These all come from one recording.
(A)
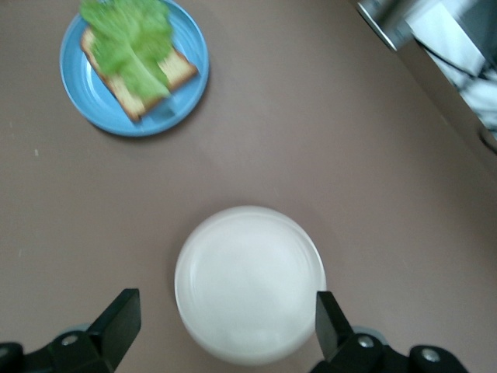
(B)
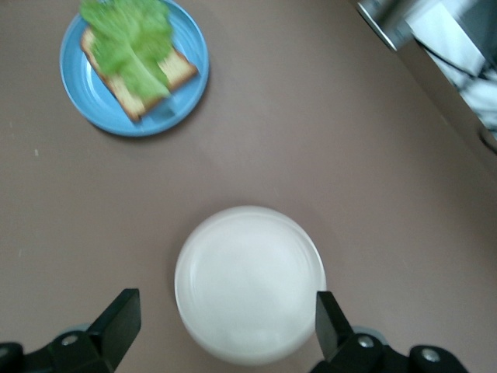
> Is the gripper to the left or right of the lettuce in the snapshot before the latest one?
right
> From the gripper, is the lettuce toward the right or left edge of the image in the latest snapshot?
left
